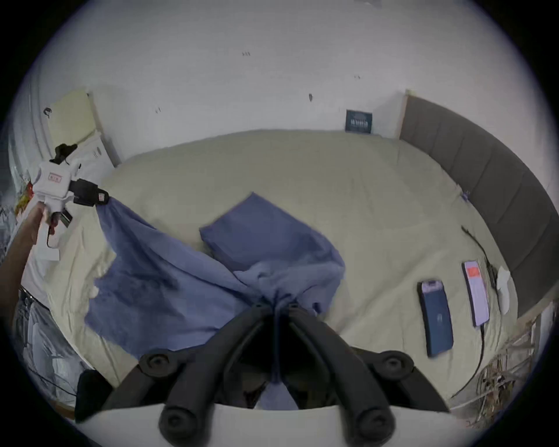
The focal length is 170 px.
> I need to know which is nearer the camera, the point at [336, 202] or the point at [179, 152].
point at [336, 202]
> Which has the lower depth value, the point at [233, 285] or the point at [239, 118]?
point at [233, 285]
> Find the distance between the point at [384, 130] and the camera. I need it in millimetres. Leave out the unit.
829
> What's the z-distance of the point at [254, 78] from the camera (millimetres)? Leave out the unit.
663
